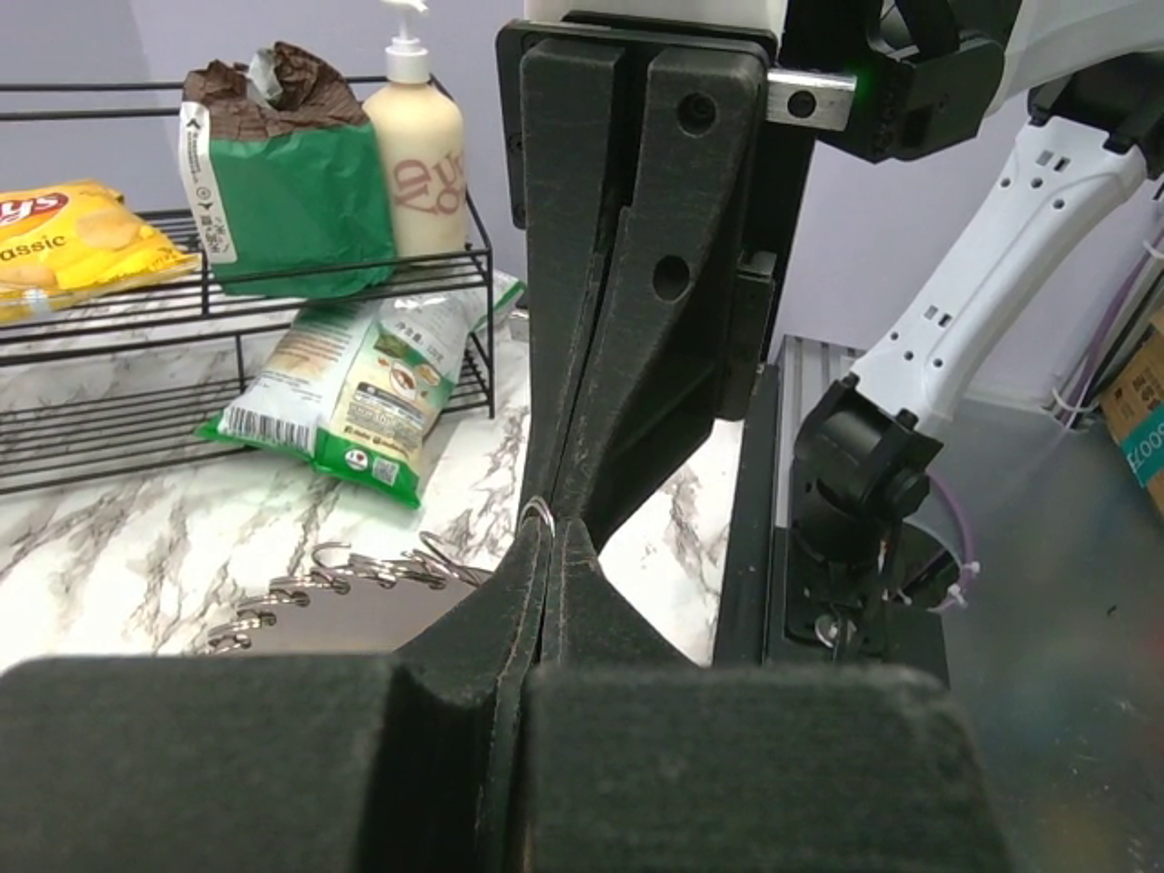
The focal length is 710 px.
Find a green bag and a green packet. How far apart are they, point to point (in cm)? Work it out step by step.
Green bag: pixel (280, 159), depth ≈ 46.2 cm
Green packet: pixel (350, 395), depth ≈ 54.7 cm
Offset across the image ≈ 15.0 cm
Depth offset = 54.7 − 46.2 = 8.5 cm
Total distance = √(offset across the image² + depth offset²) = √(15.0² + 8.5²) = 17.2 cm
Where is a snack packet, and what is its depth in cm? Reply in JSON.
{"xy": [75, 246], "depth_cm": 48.4}
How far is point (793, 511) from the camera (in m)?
0.583
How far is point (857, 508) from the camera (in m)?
0.490
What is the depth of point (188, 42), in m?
0.749
